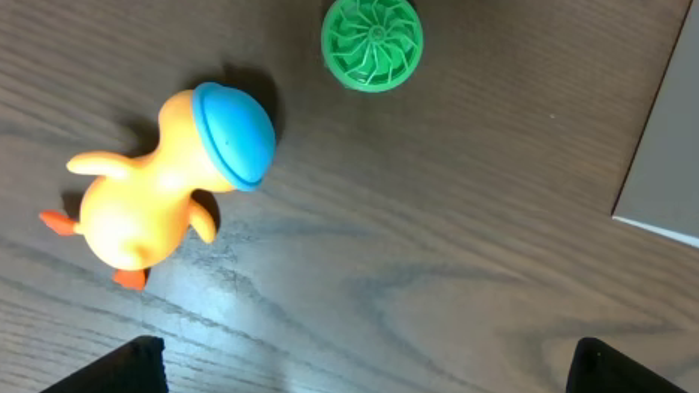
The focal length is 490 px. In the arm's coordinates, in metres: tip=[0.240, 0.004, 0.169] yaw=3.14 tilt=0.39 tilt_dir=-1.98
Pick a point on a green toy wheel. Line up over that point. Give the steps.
Green toy wheel: pixel (372, 33)
Where the gripper would land: (306, 220)
Gap right in the image ≈ 0.031 m
Gap up in the image ≈ 0.097 m
Image right, in the arm's axes = (cos(yaw), sin(yaw)) = (cos(3.14), sin(3.14)) = (-1.000, 0.002)
Image up, in the arm's axes = (-sin(yaw), cos(yaw)) = (-0.002, -1.000)
Move = gap right * image right + gap up * image up = 0.031 * (-1.000, 0.002) + 0.097 * (-0.002, -1.000) = (-0.031, -0.097) m
Target = tip + move = (0.240, 0.004) + (-0.031, -0.097) = (0.209, -0.093) m
Length of the move = sqrt((-0.031)^2 + (-0.097)^2) = 0.102 m
Lined up before moving (within 0.02 m)? 0.102 >= 0.02, so no
